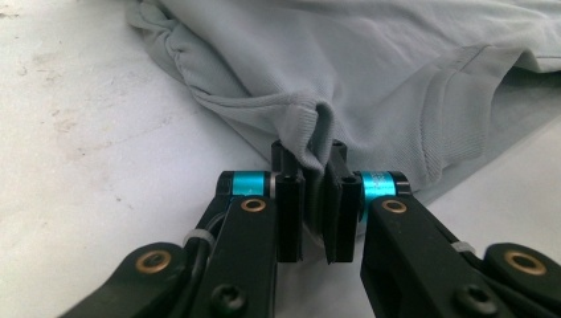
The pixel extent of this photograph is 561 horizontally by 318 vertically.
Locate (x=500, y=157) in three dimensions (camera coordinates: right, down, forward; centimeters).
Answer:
(10.8, -0.1, 13.9)

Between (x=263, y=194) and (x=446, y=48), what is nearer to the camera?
(x=263, y=194)

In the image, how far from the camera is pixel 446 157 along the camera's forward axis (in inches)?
4.13

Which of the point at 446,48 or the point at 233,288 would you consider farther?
the point at 446,48

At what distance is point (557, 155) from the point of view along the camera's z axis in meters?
0.144

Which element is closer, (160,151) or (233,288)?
(233,288)

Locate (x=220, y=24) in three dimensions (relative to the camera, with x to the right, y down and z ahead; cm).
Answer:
(-2.5, -5.6, 12.1)

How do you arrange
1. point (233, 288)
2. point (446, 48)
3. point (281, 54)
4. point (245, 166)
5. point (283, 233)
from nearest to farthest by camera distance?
1. point (233, 288)
2. point (283, 233)
3. point (245, 166)
4. point (281, 54)
5. point (446, 48)

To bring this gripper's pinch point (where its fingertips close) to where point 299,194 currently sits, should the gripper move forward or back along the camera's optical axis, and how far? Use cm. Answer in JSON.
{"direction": "back", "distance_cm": 3.1}

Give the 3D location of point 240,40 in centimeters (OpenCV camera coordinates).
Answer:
(-1.6, -4.8, 11.6)

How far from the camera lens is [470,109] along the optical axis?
125mm

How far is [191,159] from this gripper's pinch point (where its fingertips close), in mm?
47

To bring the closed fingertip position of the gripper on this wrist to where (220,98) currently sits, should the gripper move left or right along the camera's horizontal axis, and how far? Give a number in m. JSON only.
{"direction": "left", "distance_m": 0.034}

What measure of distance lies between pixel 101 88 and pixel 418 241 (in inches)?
5.70

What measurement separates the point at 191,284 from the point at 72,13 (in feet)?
0.621

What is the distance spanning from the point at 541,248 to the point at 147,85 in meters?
0.184

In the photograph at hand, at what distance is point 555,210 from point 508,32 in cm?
12.5

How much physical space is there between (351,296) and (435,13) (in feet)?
0.609

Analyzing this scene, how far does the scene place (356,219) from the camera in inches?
3.19

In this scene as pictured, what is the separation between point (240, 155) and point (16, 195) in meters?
0.078

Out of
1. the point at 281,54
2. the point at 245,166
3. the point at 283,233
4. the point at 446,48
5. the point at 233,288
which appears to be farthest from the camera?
the point at 446,48

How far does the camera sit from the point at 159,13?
153 millimetres

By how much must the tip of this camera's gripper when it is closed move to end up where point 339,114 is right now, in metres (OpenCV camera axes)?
(0.014, -0.025, 0.006)

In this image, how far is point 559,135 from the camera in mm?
154

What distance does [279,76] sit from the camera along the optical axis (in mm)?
106

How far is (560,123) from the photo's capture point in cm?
16.0

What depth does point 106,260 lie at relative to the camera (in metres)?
0.090
